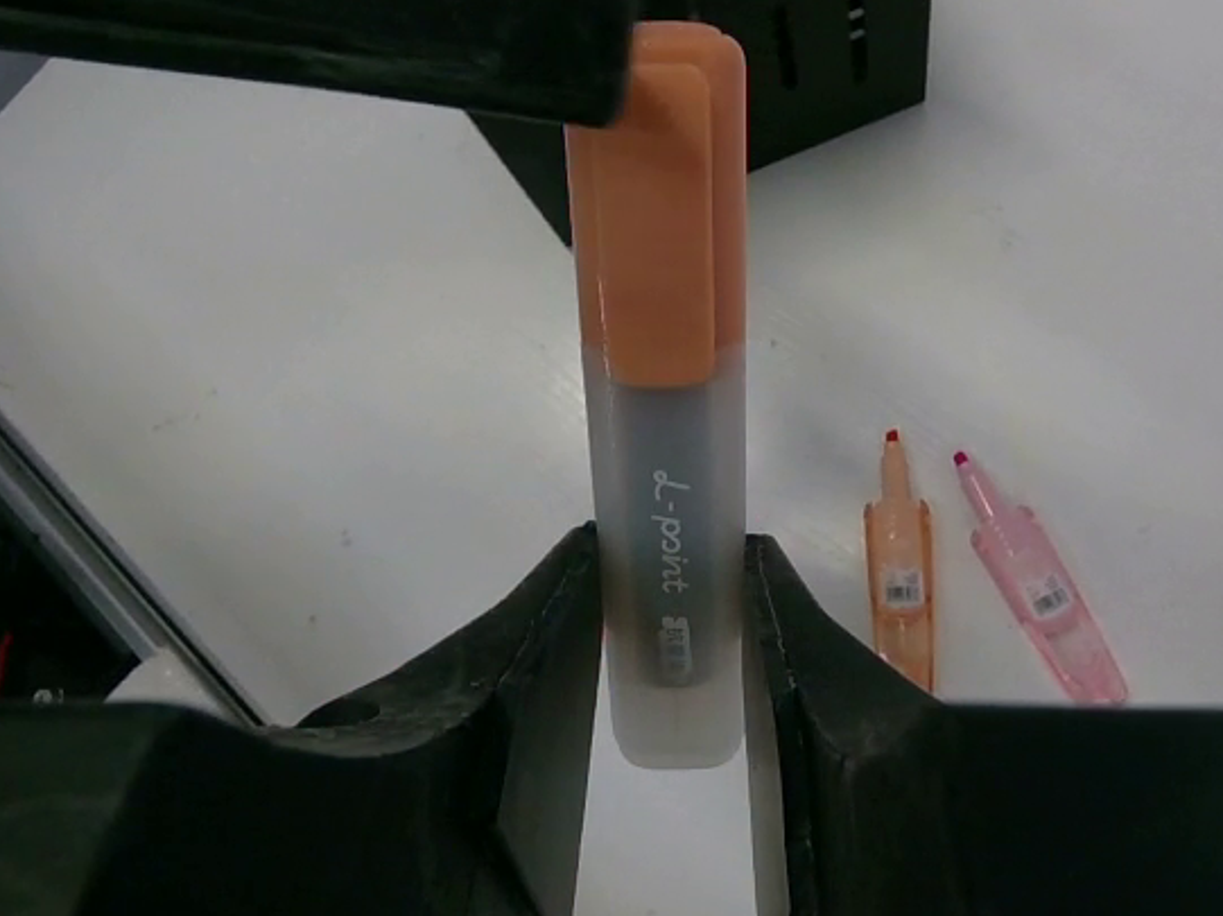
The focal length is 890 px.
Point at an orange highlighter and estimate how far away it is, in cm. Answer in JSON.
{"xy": [658, 179], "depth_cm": 11.5}
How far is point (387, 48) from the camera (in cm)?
7.9
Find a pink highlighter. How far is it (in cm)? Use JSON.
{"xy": [1020, 559], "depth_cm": 34.9}
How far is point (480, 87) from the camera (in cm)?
8.2
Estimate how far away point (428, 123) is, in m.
0.479
